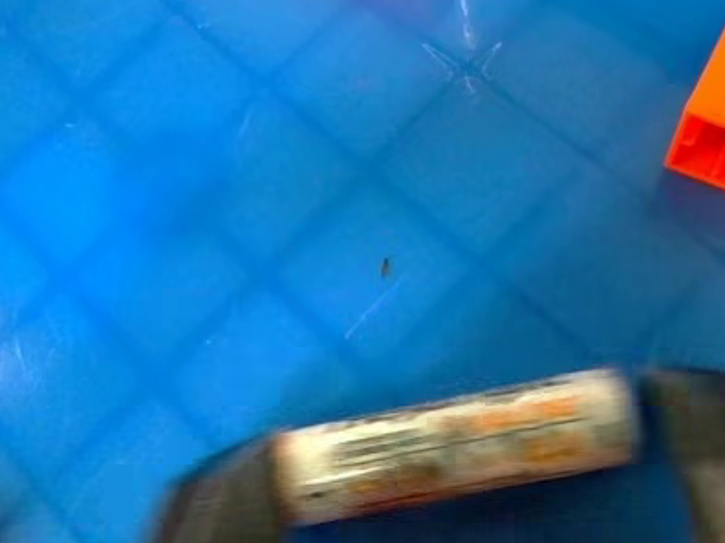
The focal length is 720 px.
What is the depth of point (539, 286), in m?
0.119
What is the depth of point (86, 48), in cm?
14.3
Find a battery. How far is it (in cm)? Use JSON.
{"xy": [454, 447], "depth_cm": 10.3}
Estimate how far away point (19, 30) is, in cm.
14.7
